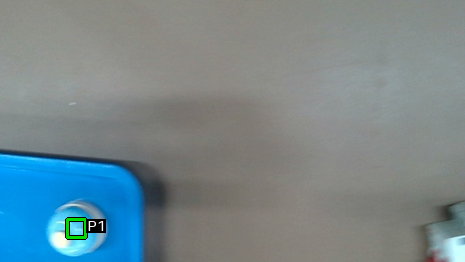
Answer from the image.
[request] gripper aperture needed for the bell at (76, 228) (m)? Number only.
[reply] 0.064
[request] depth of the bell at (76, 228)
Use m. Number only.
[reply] 0.347
